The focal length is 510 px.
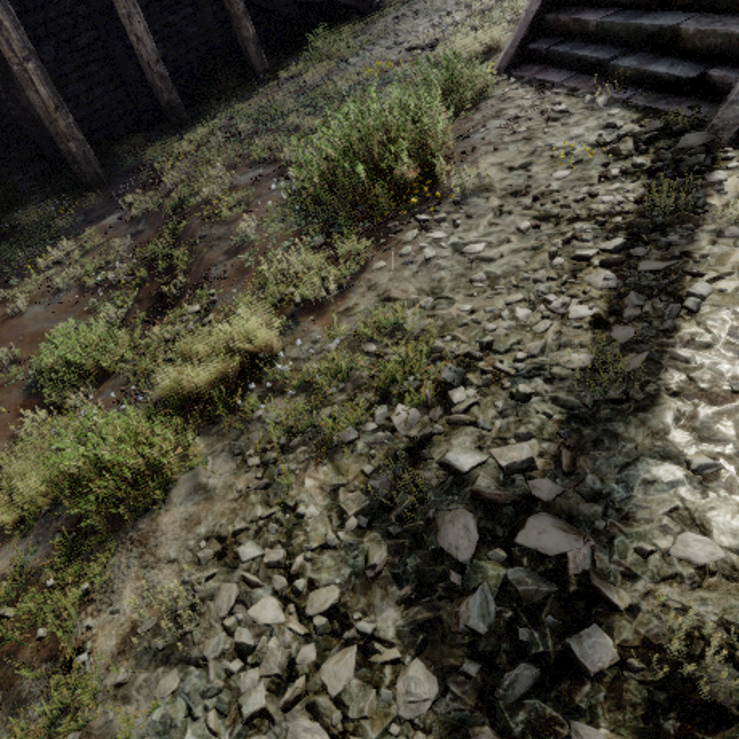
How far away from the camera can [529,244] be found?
414cm

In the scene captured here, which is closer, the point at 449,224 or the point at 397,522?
the point at 397,522

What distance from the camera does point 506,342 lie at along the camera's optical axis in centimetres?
341

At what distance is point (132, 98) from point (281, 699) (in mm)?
14397

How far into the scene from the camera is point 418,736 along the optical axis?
6.24 feet

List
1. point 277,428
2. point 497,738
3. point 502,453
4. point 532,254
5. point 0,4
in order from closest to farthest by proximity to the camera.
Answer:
point 497,738 < point 502,453 < point 277,428 < point 532,254 < point 0,4

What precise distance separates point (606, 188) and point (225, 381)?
3392 mm

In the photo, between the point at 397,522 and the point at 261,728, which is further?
the point at 397,522

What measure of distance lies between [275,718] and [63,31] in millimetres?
14546

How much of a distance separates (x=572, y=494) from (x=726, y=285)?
67.4 inches

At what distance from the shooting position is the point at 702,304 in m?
3.20

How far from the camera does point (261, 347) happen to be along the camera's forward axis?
4.01 meters

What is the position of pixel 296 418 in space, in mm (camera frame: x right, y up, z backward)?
(-501, -335, -3395)

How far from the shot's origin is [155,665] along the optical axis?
2379 millimetres

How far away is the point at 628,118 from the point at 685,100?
43 centimetres

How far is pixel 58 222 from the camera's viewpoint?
31.1 feet

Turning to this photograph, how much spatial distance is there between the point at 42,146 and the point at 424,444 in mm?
13245

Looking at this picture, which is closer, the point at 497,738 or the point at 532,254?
the point at 497,738

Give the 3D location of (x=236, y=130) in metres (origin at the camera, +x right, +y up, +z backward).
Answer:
(-2.55, 4.51, -9.75)

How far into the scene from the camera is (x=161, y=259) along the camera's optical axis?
23.7 feet

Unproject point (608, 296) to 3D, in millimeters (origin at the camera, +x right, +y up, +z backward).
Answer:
(1488, 451, -3469)

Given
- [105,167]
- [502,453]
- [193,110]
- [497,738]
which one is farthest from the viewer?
[193,110]

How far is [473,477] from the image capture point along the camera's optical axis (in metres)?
2.72
